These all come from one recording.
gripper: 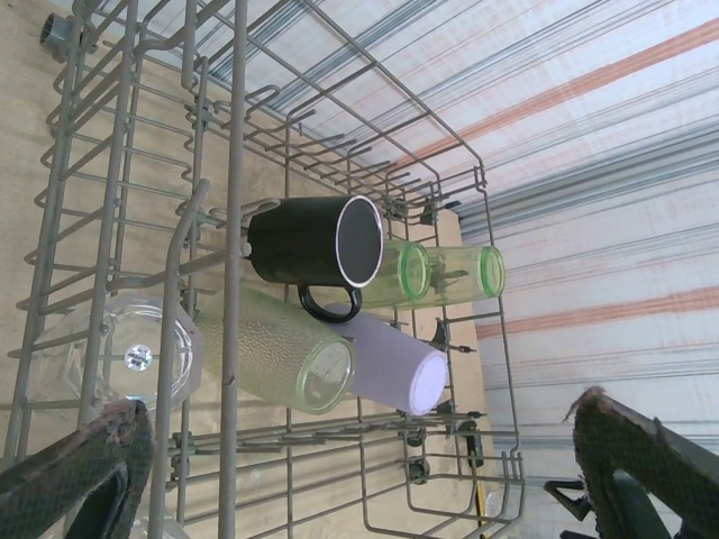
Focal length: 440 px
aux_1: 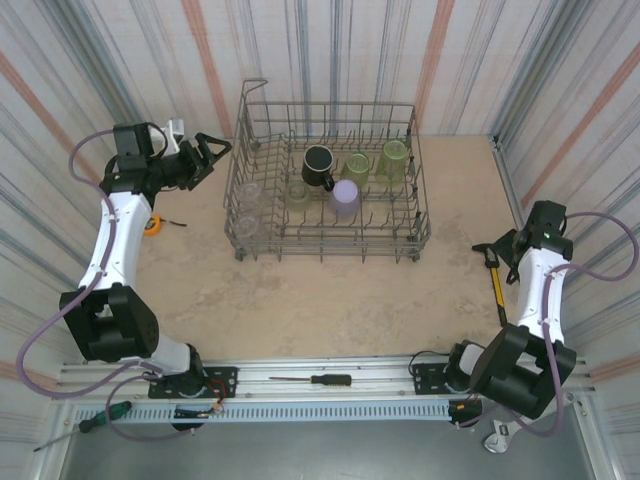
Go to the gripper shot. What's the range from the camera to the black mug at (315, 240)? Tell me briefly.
I'd estimate 35.6 centimetres.
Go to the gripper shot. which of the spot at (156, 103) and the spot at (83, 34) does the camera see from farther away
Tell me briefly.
The spot at (156, 103) is the farther one.
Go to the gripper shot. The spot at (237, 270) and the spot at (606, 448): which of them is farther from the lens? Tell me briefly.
The farther one is the spot at (237, 270).
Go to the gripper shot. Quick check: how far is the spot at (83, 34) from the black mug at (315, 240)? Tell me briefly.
23.3 centimetres
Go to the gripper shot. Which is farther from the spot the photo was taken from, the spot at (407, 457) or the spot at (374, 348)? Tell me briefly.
Probably the spot at (407, 457).
